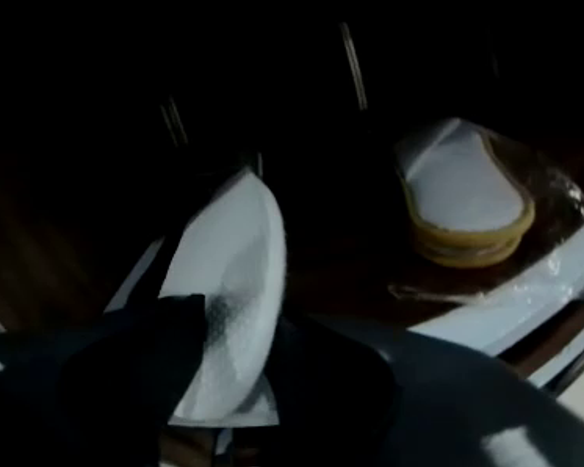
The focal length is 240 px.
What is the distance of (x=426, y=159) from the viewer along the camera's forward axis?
0.614 ft

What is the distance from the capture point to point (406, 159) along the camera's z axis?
20.4cm

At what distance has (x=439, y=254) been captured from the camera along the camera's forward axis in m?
0.140

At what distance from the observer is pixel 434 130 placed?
206mm

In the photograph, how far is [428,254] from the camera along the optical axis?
0.147m

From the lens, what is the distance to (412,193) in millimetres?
175

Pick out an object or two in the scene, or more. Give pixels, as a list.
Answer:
- white slipper (230, 295)
